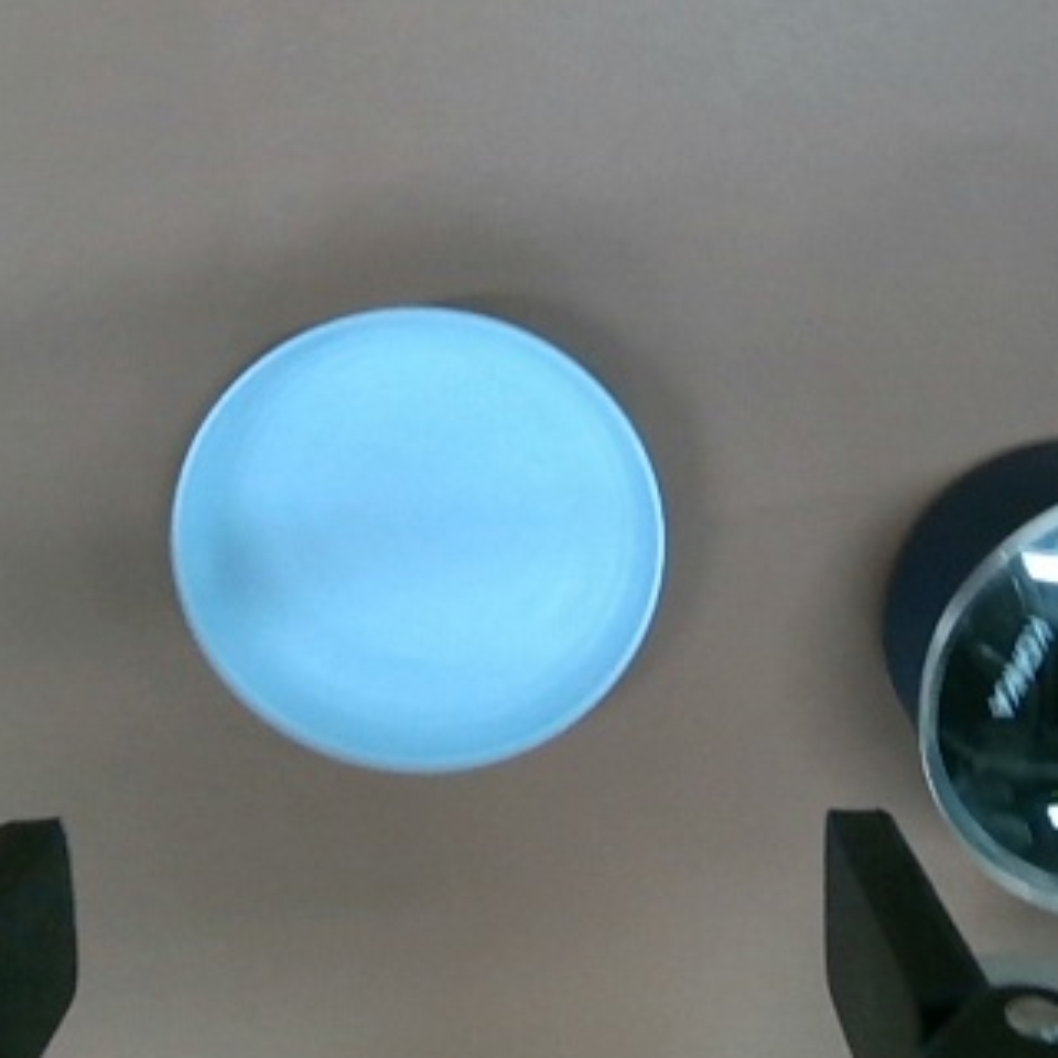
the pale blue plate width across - 19.9 centimeters
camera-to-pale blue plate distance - 53.4 centimeters
